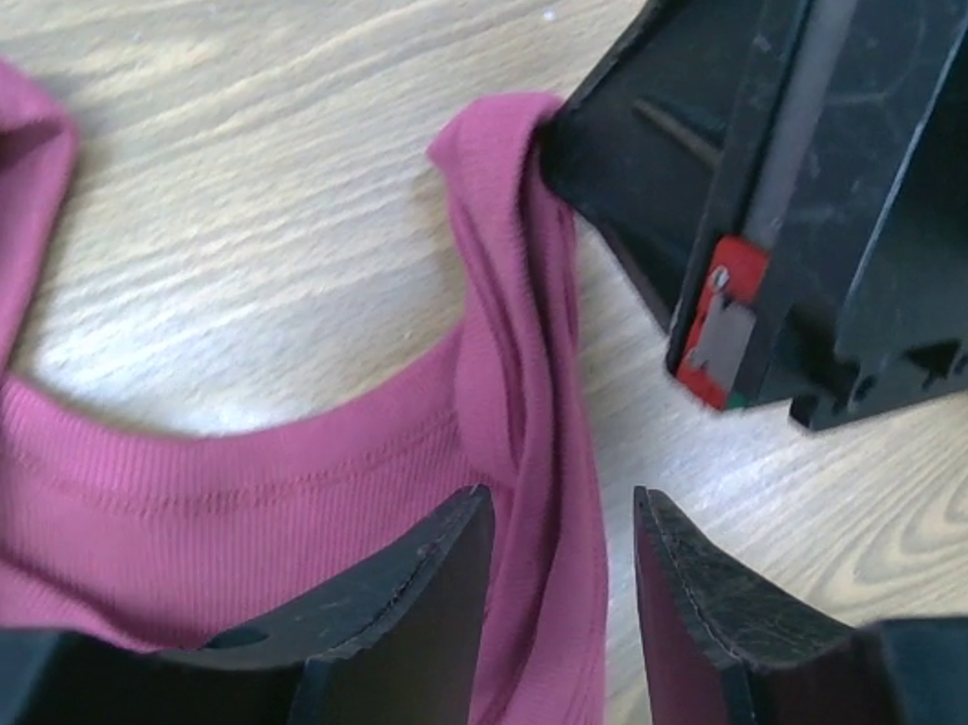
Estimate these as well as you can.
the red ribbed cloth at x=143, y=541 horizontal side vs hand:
left
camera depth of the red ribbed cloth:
16.8 centimeters
